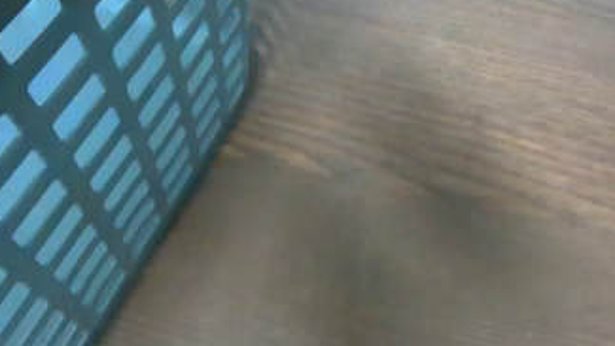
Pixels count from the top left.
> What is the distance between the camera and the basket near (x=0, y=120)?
20.2 cm
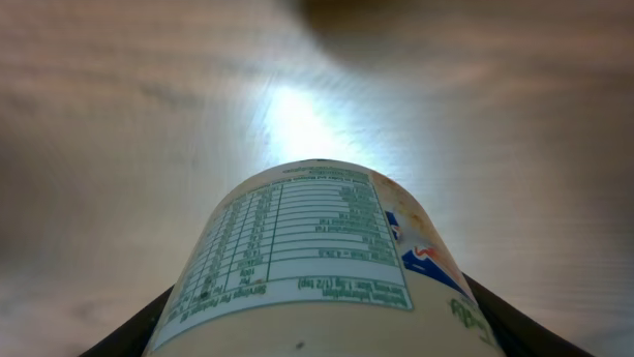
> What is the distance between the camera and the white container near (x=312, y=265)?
5.9 cm
